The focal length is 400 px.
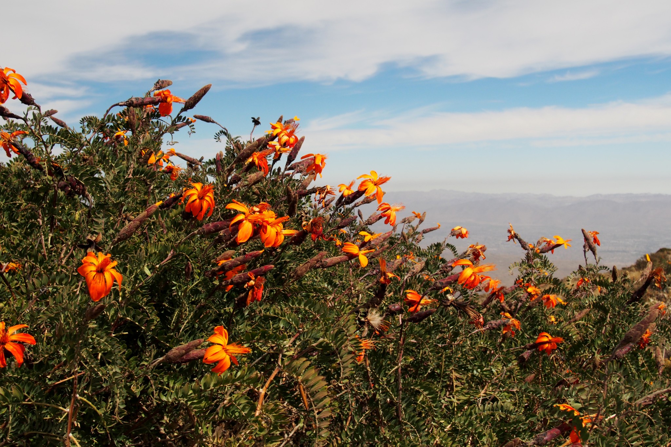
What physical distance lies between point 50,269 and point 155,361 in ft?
2.44

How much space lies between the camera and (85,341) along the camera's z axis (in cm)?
140

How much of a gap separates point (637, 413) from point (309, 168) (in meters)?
2.21

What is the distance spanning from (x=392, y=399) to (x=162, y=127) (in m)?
2.10

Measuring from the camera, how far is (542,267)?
3.91 metres

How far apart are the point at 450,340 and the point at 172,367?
1534 mm

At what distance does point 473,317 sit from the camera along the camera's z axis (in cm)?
205

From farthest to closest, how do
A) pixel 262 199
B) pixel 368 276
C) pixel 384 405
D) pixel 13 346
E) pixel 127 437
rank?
pixel 368 276 → pixel 262 199 → pixel 384 405 → pixel 127 437 → pixel 13 346

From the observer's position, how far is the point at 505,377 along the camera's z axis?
8.29ft

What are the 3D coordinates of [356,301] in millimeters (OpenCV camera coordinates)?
(133, 500, 2562)

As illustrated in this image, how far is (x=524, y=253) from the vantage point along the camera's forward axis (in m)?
4.60

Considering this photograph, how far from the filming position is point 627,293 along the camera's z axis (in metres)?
2.86

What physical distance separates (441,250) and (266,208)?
1961mm

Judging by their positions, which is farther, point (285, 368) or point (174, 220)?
point (174, 220)

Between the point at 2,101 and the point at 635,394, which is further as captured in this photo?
the point at 2,101

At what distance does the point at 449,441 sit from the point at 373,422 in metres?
0.44

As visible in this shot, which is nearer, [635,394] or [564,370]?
[635,394]

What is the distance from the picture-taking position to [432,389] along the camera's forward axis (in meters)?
2.01

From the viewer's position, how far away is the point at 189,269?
173cm

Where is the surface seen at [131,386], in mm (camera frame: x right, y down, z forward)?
(-755, 602, 1479)

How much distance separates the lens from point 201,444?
1488 millimetres

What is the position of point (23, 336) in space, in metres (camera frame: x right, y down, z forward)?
(-1.09, 0.39, 1.39)

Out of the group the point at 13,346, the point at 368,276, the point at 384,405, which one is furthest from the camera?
the point at 368,276
